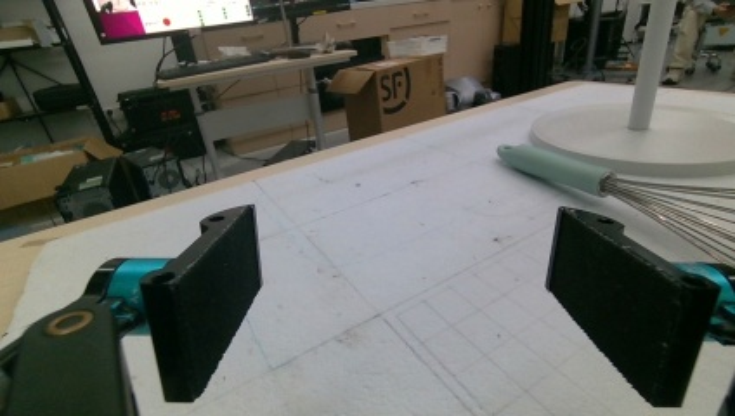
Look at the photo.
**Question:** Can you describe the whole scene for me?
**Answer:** Two black gripper jaws with teal parts reach over a table with a white, line-marked covering, where a whisk lies beside a round white base with a pole. Behind the table is a cluttered workspace with a cardboard box, a desk, a lit screen, and shelving.

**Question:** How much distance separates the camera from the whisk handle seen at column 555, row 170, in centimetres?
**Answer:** Approximately 31.4 cm

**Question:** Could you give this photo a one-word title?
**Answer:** Workbench

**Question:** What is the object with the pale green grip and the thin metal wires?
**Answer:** A kitchen whisk

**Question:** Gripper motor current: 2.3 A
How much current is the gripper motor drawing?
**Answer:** The gripper motor is drawing 2.3 A.

